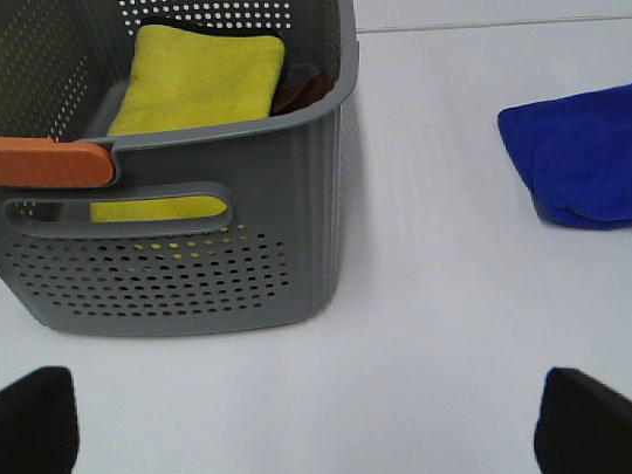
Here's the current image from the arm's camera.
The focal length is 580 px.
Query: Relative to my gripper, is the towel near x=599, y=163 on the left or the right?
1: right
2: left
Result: 1
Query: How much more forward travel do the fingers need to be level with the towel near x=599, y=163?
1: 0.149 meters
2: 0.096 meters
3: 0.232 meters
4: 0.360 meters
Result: 4
